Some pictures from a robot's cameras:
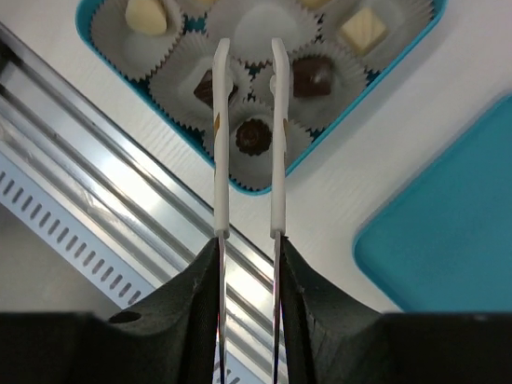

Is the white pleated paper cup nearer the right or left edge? Left
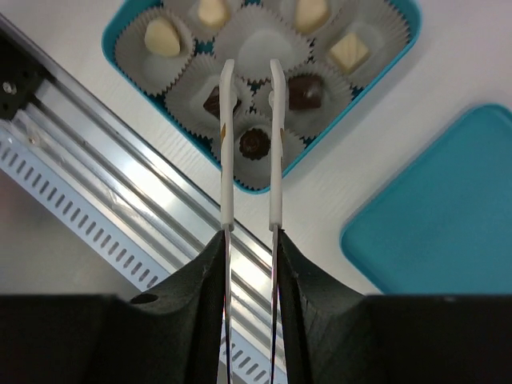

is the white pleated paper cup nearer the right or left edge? Left
